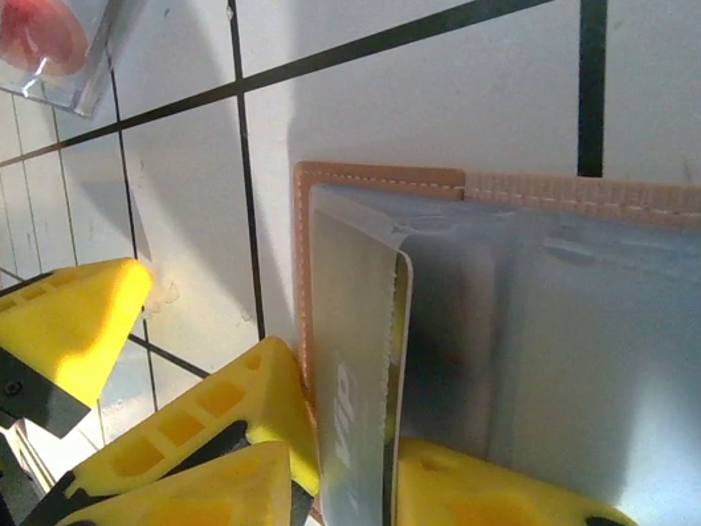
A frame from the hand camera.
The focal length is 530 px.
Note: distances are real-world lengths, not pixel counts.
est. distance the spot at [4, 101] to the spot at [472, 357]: 42.6 centimeters
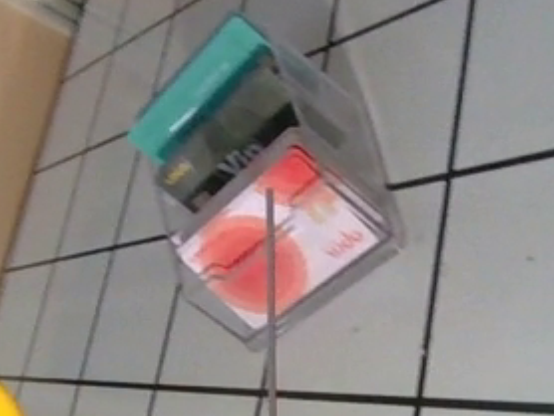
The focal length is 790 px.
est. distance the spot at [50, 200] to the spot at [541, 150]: 49.2 centimeters
